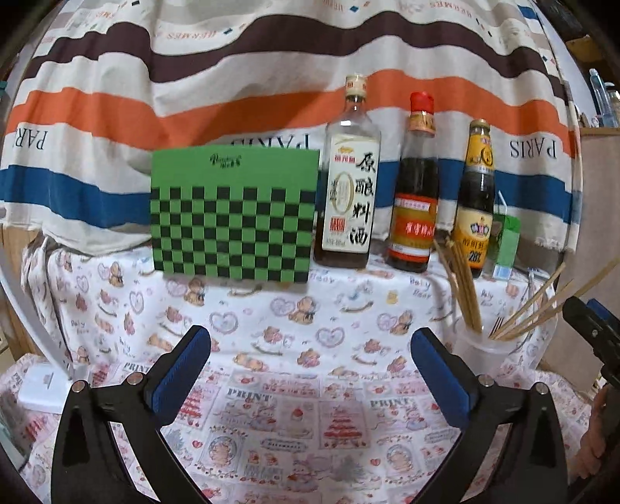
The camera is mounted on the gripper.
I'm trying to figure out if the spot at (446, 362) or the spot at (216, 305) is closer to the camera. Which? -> From the camera's viewpoint, the closer of the spot at (446, 362) and the spot at (216, 305) is the spot at (446, 362).
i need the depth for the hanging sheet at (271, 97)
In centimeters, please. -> Seen from the camera, the hanging sheet at (271, 97) lies at a depth of 27.5 centimetres.
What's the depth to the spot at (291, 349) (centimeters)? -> In camera coordinates, the spot at (291, 349) has a depth of 29.1 centimetres.
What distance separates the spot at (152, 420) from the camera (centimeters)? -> Along the camera's viewing axis, the spot at (152, 420) is 4.8 centimetres out.
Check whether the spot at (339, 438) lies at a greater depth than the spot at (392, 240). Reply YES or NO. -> NO.
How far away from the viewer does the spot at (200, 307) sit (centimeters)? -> The distance between the lens and the spot at (200, 307) is 26.6 centimetres.
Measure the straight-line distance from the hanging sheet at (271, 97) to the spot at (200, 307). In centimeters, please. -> The direct distance between the hanging sheet at (271, 97) and the spot at (200, 307) works out to 29.6 centimetres.
